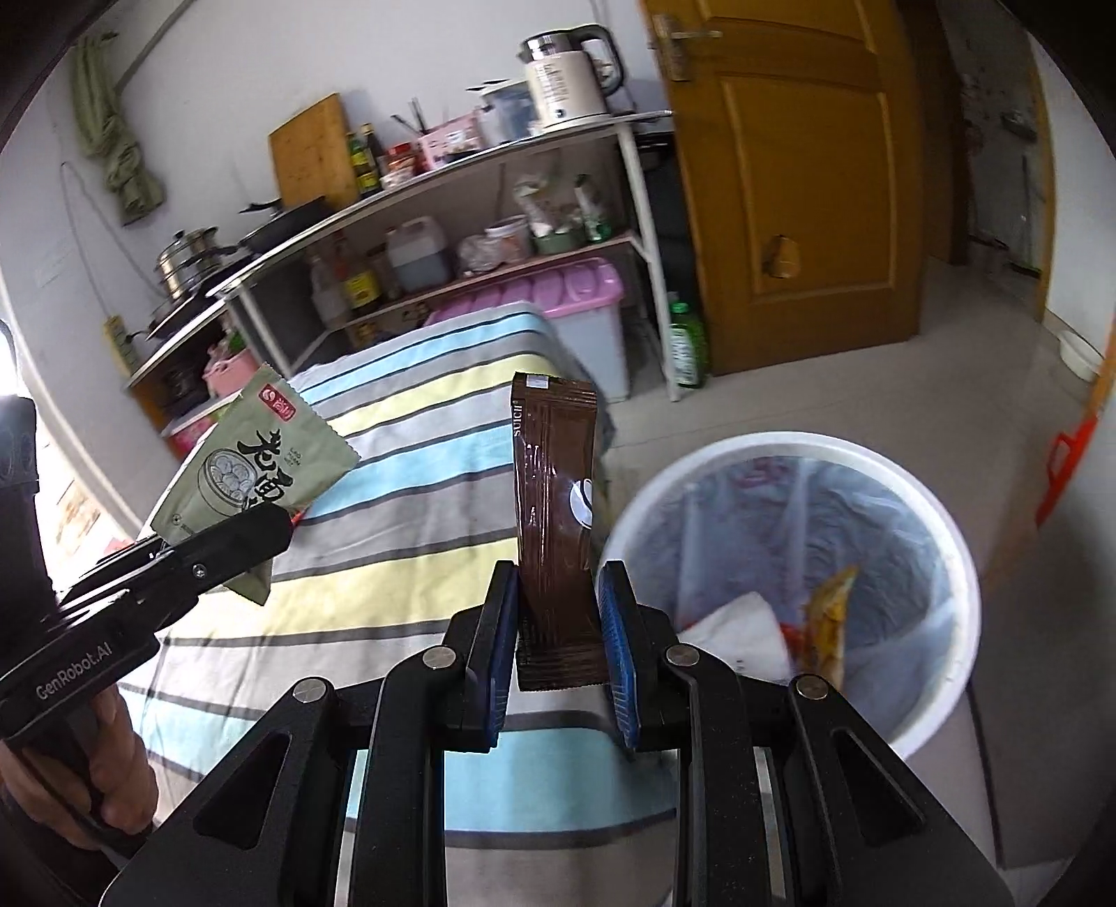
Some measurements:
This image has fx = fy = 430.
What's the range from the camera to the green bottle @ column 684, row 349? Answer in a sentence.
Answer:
The range from the camera to the green bottle @ column 684, row 349 is 104.1 cm.
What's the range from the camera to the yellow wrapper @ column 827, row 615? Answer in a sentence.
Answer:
The range from the camera to the yellow wrapper @ column 827, row 615 is 27.9 cm.
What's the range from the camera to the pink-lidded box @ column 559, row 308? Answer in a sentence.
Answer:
The range from the camera to the pink-lidded box @ column 559, row 308 is 95.6 cm.
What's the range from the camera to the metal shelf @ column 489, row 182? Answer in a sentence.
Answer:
The range from the camera to the metal shelf @ column 489, row 182 is 109.1 cm.
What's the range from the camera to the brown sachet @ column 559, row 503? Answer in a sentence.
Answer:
The range from the camera to the brown sachet @ column 559, row 503 is 11.5 cm.
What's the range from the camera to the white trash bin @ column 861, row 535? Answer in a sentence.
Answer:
The range from the camera to the white trash bin @ column 861, row 535 is 27.5 cm.
